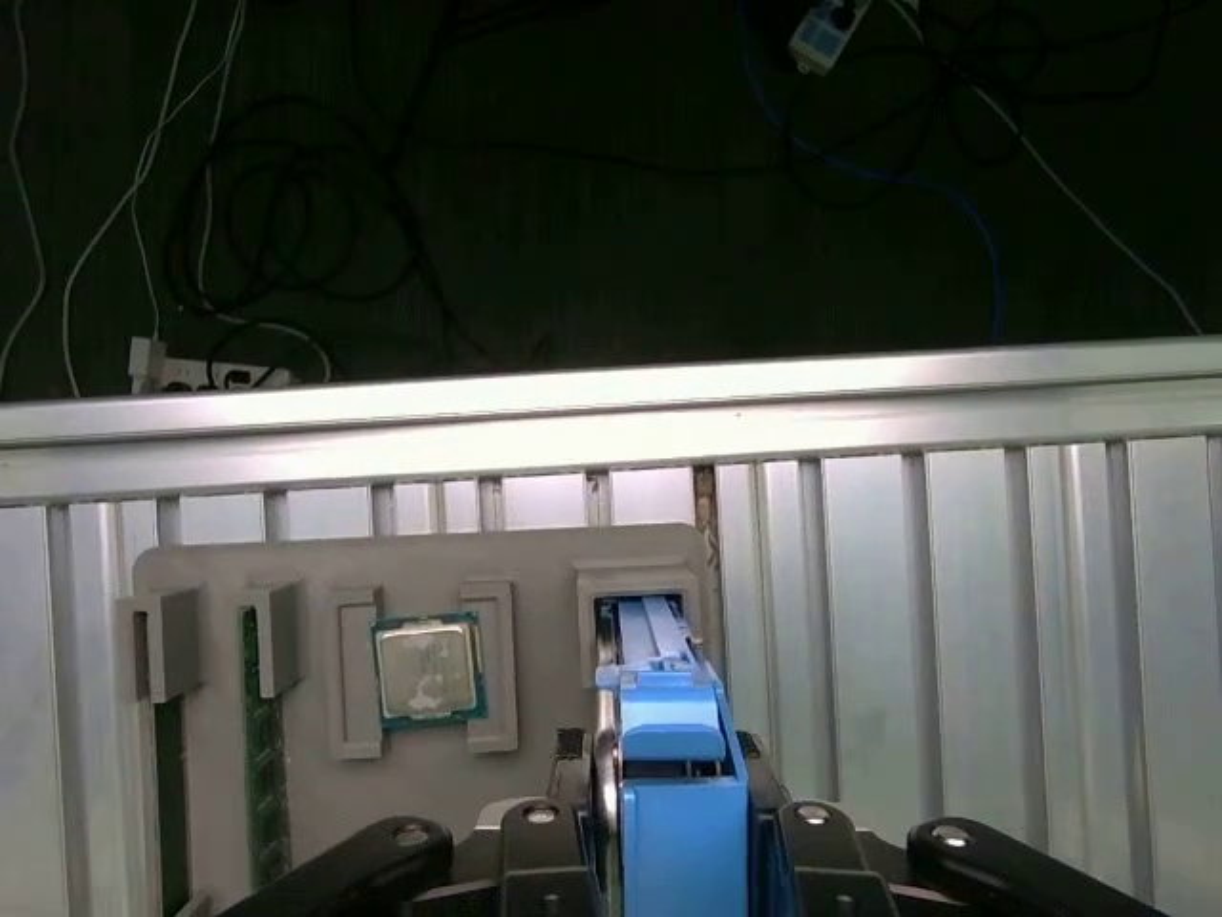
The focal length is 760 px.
In reality, the processor chip near (424, 669) is 3.6 cm wide.
From the camera's viewpoint, the closer of the grey fixture tray near (516, 564) and the disk near (661, 711) is the disk.
Relative to the camera, the memory stick near (262, 765) sits at a depth of 25.6 cm.
